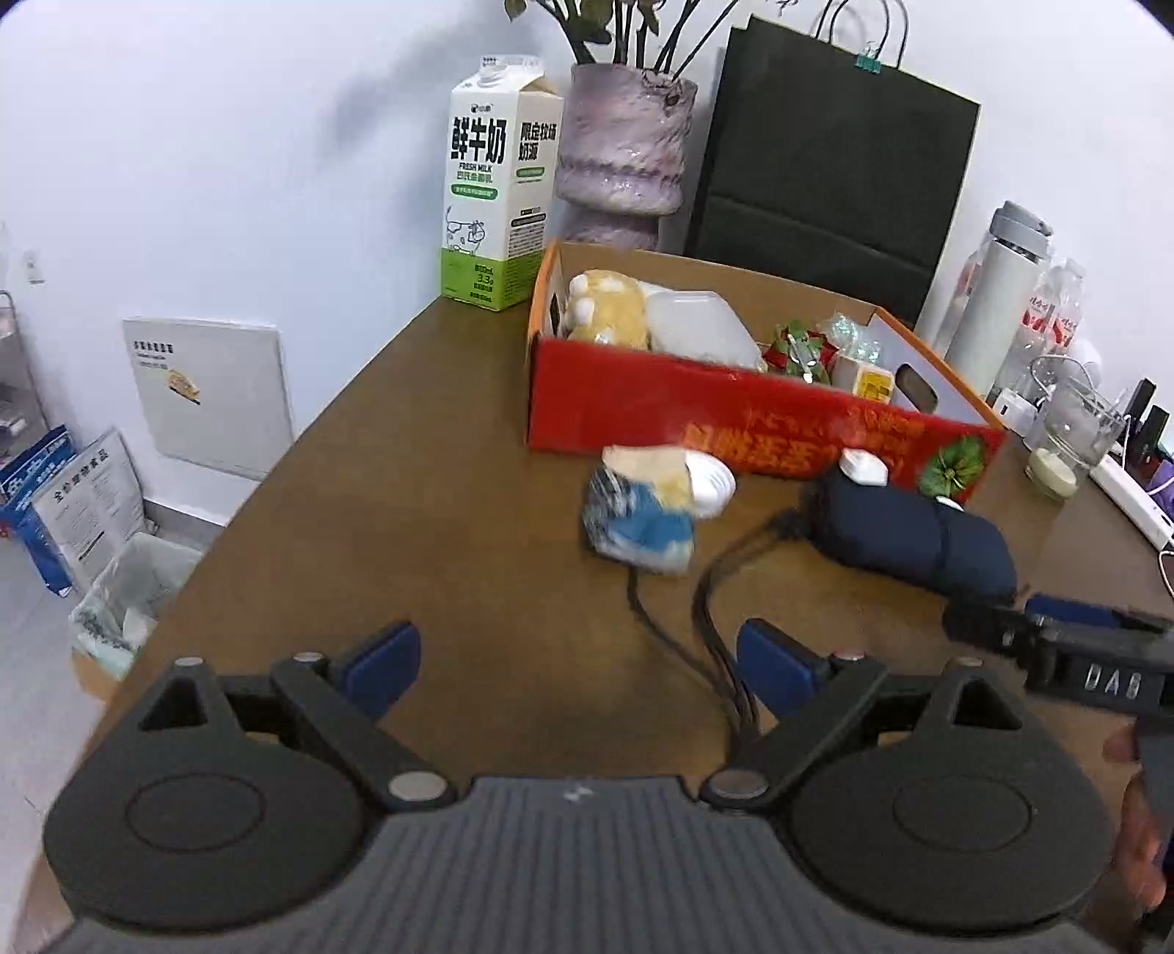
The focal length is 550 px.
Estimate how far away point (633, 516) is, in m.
0.257
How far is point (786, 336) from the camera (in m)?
0.435
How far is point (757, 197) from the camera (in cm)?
45.4
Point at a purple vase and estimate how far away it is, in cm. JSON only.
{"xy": [621, 158], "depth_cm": 43.6}
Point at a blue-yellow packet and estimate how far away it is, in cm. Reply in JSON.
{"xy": [643, 514], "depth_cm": 25.7}
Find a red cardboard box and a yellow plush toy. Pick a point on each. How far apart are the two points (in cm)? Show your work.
Red cardboard box: at (734, 423), depth ≈ 29.6 cm
Yellow plush toy: at (610, 312), depth ≈ 36.6 cm
Difference in the image plane ≈ 10.8 cm
Depth difference = 36.6 − 29.6 = 7.0 cm
Straight-line distance = √(difference in the image plane² + depth difference²) = √(10.8² + 7.0²) = 12.9 cm
